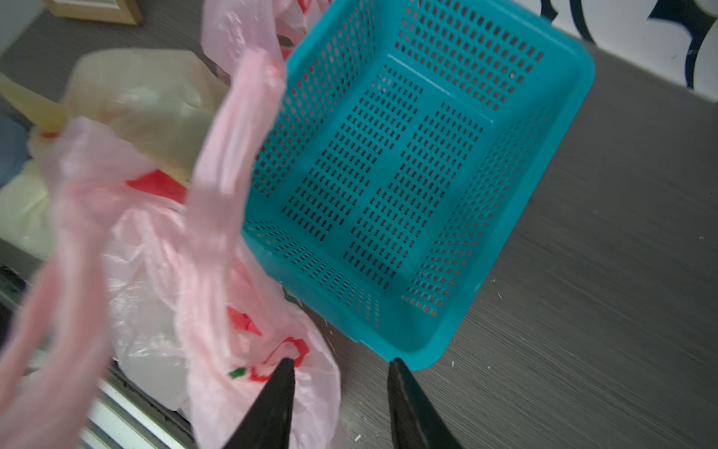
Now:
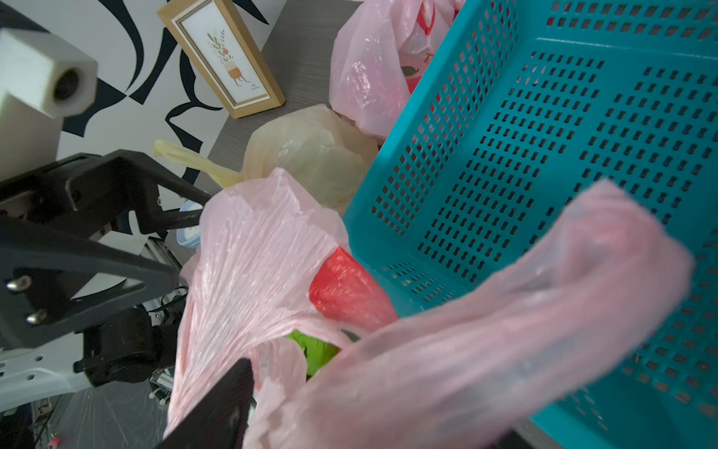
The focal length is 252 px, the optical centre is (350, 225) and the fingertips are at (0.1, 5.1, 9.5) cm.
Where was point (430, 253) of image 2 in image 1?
[292, 216]
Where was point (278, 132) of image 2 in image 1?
[126, 71]
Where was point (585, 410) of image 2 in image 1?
[370, 318]
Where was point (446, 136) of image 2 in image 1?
[313, 114]
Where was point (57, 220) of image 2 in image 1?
out of view
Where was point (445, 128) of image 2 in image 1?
[312, 107]
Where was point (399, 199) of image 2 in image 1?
[265, 161]
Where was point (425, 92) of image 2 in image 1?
[295, 65]
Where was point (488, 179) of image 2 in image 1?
[343, 159]
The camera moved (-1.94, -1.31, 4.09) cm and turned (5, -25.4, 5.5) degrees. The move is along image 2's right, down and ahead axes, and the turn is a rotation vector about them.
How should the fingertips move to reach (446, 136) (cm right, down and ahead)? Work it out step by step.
Same point in image 1: (313, 114)
Lens distortion: small
Without the rotation = (313, 114) rotated by (-5, 25.4, -5.5) degrees = (417, 136)
Shift in x = 417 - 446 = -29 px
Pixels from centre = 417 - 350 = 67 px
Depth = (focal length * move right - pixels from centre * move ahead) / shift = (252 * (-1.94) - 67 * 4.09) / (-29) = (-488.88 - 274.03) / (-29) = -762.91 / (-29) = 26.3 cm
Right of the camera: about 10.1 cm
Down from the camera: about -8.7 cm
From the fingertips = (right, down, depth) - fingertips = (10.1, -8.7, 26.3) - (0.1, 5.1, 9.5) = (10.0, -13.8, 16.8) cm
Would the fingertips close on that exact spot? no
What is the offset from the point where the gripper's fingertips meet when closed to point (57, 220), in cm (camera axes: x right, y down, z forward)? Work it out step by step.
Same point in image 1: out of view, so can't triangulate
Depth: about 15.4 cm
Right of the camera = (x - centre x) * depth / focal length = (57 - 350) * 15.4 / 252 = -17.9 cm
Down from the camera = (y - centre y) * depth / focal length = (220 - 225) * 15.4 / 252 = -0.3 cm
From the fingertips = (right, down, depth) - fingertips = (-17.9, -0.3, 15.4) - (0.1, 5.1, 9.5) = (-18.0, -5.4, 5.9) cm
Would the fingertips close on that exact spot? no
